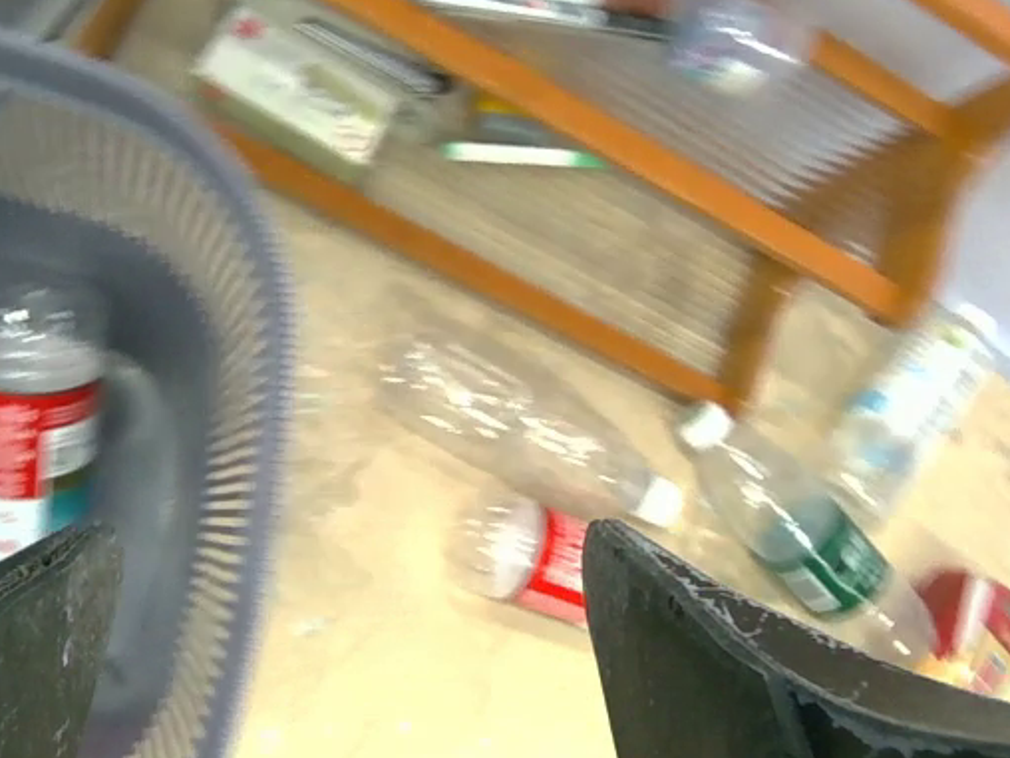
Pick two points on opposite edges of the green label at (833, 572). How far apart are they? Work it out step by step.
Actual span ≈ 6.0 cm
Edges: (799, 601), (869, 543)
Apparent span = √((869 − 799)² + (601 − 543)²) = 91 px
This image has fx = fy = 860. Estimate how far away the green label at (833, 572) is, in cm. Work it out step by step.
Distance = focal length × actual span ÷ apparent span = 860 × 6.0 ÷ 91 = 56.7 cm
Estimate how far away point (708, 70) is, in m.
0.436
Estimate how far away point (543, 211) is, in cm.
60.6
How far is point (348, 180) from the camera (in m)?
0.536
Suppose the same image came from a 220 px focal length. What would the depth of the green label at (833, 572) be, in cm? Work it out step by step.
Distance = focal length × actual span ÷ apparent span = 220 × 6.0 ÷ 91 = 14.5 cm
